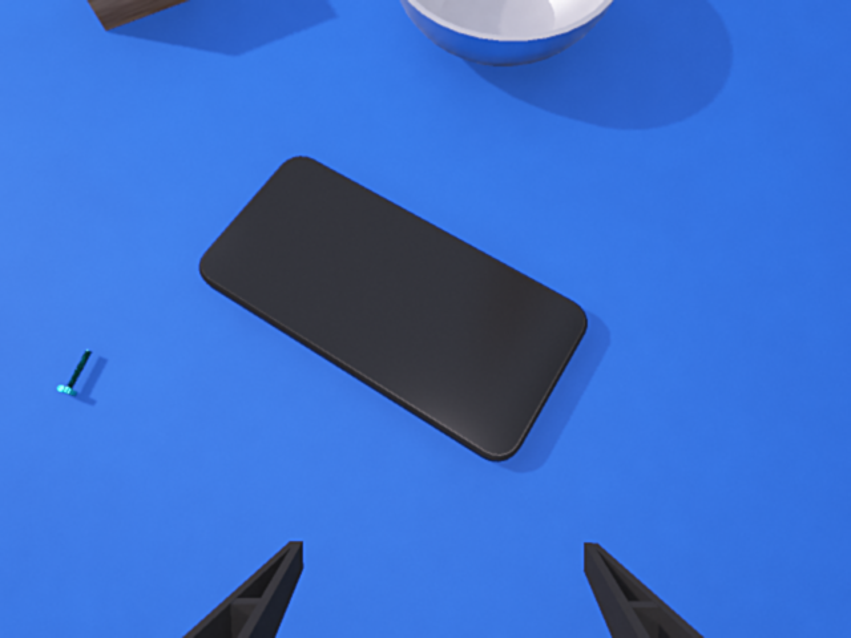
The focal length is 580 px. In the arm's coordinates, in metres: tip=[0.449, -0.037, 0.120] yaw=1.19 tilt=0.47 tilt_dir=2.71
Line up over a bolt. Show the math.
Bolt: pixel (76, 375)
Where the gripper would land: (436, 553)
Offset right in the image ≈ -0.146 m
Offset up in the image ≈ 0.066 m
Image right, in the arm's axes = (cos(yaw), sin(yaw)) = (cos(1.19), sin(1.19)) = (0.372, 0.928)
Image up, in the arm's axes = (-sin(yaw), cos(yaw)) = (-0.928, 0.372)
Move = offset right × image right + offset up × image up = -0.146 × (0.372, 0.928) + 0.066 × (-0.928, 0.372) = (-0.116, -0.111) m
Target = tip + move = (0.449, -0.037) + (-0.116, -0.111) = (0.333, -0.148) m
Length of the move = √((-0.116)² + (-0.111)²) = 0.161 m
Lined up before the move (within 0.02 m)? 0.161 ≥ 0.02, so no
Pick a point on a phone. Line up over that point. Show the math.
Phone: pixel (398, 305)
Where the gripper would land: (436, 553)
Offset right in the image ≈ -0.016 m
Offset up in the image ≈ 0.096 m
Image right, in the arm's axes = (cos(yaw), sin(yaw)) = (cos(1.19), sin(1.19)) = (0.372, 0.928)
Image up, in the arm's axes = (-sin(yaw), cos(yaw)) = (-0.928, 0.372)
Move = offset right × image right + offset up × image up = -0.016 × (0.372, 0.928) + 0.096 × (-0.928, 0.372) = (-0.095, 0.021) m
Target = tip + move = (0.449, -0.037) + (-0.095, 0.021) = (0.354, -0.016) m
Length of the move = √((-0.095)² + 0.021²) = 0.097 m
Lined up before the move (within 0.02 m)? 0.097 ≥ 0.02, so no
